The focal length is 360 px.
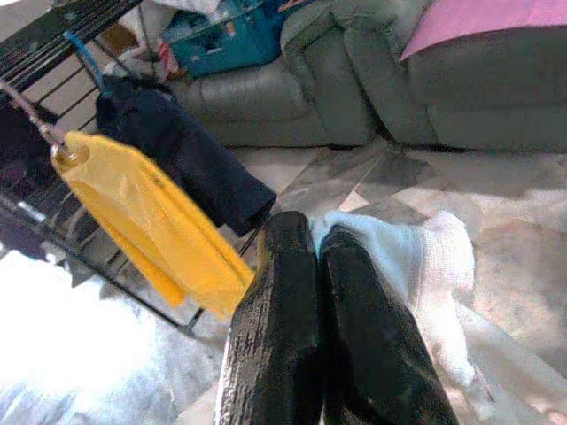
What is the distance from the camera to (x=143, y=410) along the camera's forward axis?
1038 mm

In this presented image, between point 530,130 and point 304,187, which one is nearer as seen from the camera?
point 530,130

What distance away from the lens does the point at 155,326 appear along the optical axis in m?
1.26

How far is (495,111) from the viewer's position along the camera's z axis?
36.35 inches

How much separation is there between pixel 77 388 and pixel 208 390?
0.58m

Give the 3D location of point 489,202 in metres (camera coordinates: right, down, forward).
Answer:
(0.566, -0.027, 0.979)

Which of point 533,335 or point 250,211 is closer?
point 250,211

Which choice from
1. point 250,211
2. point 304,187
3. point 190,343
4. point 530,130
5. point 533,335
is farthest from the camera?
point 304,187

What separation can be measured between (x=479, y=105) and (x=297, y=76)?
1.883ft

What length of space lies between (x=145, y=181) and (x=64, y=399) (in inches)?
45.05

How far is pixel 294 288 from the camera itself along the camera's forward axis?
0.07 meters

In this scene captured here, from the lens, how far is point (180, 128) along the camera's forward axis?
1.971ft

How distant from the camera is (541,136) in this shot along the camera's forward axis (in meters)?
0.92

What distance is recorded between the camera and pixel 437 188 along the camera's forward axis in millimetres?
1095

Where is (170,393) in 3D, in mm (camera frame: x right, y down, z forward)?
(-337, 533, 1036)

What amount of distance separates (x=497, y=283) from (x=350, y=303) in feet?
3.05

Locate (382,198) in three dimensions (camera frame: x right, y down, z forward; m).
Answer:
(0.319, -0.044, 1.173)

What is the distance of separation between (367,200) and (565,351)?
655 mm

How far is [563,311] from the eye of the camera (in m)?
0.74

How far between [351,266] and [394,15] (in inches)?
38.84

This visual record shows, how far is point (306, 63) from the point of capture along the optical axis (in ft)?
3.83

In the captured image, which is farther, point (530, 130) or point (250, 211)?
point (530, 130)

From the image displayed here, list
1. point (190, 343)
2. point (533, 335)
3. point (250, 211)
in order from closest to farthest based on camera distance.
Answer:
point (250, 211) → point (533, 335) → point (190, 343)
